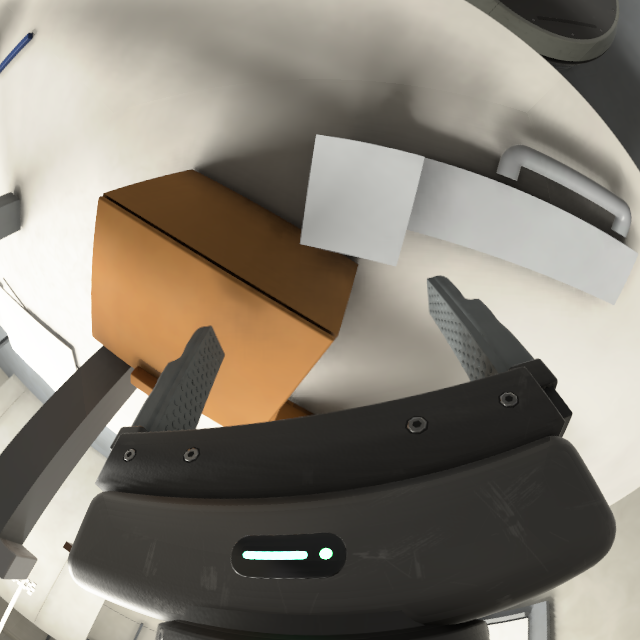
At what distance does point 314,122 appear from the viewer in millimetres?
207

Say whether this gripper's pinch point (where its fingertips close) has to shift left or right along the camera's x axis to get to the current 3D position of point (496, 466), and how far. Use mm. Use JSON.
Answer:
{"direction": "right", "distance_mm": 31}

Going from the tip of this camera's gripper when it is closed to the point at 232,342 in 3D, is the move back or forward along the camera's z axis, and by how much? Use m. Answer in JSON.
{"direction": "forward", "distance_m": 0.034}

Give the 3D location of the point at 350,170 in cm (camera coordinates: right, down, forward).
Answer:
(1.4, -6.8, 12.9)

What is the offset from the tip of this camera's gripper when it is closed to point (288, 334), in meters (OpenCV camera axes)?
(-0.018, 0.009, 0.021)

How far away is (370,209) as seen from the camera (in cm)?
13.7

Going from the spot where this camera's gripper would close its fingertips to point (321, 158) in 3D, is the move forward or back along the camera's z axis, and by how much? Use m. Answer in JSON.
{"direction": "back", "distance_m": 0.024}

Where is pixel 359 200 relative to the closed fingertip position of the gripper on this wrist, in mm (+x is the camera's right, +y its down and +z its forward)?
(19, -55, -17)

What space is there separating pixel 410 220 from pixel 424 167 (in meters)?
0.041

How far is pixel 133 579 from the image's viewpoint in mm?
34

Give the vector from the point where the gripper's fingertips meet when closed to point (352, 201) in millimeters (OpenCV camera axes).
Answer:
(16, -55, -16)

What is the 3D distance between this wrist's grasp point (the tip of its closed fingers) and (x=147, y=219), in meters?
0.122

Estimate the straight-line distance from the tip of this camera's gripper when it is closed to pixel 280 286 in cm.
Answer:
4.1

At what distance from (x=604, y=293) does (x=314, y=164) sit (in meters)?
0.273

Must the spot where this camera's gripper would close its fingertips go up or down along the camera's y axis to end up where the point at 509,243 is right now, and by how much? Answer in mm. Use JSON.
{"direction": "up", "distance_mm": 58}

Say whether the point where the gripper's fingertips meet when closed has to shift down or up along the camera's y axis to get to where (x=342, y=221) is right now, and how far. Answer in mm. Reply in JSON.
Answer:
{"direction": "up", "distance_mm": 47}

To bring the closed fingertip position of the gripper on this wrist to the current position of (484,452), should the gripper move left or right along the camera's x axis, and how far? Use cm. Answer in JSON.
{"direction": "right", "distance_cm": 3.0}

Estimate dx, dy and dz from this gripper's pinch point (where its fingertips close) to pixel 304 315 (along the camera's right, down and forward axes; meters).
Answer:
(-0.008, -0.002, 0.019)

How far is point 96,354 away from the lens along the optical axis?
24.8 centimetres
